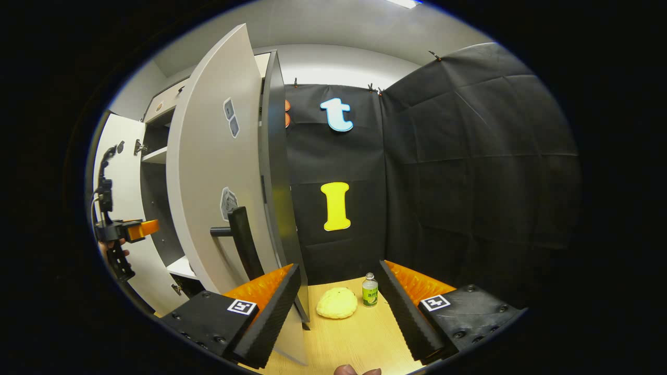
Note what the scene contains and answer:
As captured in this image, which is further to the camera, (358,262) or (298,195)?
(358,262)

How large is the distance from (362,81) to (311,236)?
136.6 cm

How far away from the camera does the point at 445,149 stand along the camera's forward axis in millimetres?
629

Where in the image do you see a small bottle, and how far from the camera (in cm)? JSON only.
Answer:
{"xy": [369, 290], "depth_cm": 58.0}

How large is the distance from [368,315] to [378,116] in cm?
137.3

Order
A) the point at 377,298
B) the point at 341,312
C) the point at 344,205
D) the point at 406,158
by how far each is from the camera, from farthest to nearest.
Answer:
the point at 344,205
the point at 406,158
the point at 377,298
the point at 341,312

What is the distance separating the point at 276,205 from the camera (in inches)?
13.94

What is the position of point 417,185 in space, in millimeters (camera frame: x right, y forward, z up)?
(462, 849, 37)

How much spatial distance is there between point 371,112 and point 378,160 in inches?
16.02

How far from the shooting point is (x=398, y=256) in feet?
3.397

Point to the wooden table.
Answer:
(359, 338)

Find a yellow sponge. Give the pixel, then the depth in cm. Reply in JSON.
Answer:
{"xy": [336, 303], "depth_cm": 55.1}

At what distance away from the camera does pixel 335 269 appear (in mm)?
1030

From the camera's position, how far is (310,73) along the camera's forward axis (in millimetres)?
946

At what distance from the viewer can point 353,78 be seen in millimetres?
1040

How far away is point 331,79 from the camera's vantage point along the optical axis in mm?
995

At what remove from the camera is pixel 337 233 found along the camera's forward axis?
3.385 ft

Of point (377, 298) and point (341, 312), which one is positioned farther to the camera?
point (377, 298)

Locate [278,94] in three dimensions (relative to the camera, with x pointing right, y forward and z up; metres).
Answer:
(-0.174, 0.409, 0.337)

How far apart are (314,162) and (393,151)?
1.678 ft
